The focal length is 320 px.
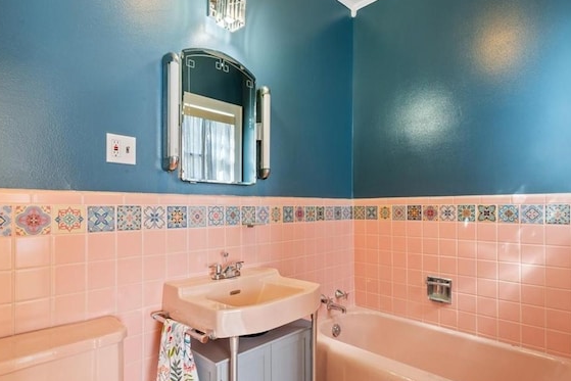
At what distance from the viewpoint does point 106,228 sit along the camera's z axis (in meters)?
1.12

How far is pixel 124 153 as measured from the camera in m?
1.19

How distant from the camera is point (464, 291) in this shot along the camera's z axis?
69.5 inches

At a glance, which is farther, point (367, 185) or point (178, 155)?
point (367, 185)

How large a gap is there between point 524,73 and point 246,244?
1637 mm

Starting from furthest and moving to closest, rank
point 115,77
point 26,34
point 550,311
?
1. point 550,311
2. point 115,77
3. point 26,34

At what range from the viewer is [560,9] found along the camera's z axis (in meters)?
1.55

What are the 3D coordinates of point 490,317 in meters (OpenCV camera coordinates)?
(1.09, 0.68, 1.67)

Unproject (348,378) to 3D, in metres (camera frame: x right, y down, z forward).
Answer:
(0.31, 0.92, 1.51)

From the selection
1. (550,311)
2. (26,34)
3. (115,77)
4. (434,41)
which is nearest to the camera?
(26,34)

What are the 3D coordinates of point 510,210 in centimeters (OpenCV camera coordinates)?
(115, 11, 163)

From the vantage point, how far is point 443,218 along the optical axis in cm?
185

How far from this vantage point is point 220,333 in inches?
38.9

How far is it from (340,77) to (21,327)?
2.11 m

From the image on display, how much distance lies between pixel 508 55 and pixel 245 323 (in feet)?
6.00

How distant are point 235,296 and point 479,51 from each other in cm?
181

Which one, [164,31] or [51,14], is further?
[164,31]

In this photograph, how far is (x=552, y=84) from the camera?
155cm

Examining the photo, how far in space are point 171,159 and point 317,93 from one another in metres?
1.12

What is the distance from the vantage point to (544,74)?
5.15ft

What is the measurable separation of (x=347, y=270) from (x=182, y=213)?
130cm

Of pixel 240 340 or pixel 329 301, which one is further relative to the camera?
pixel 329 301

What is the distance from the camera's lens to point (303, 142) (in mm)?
1926
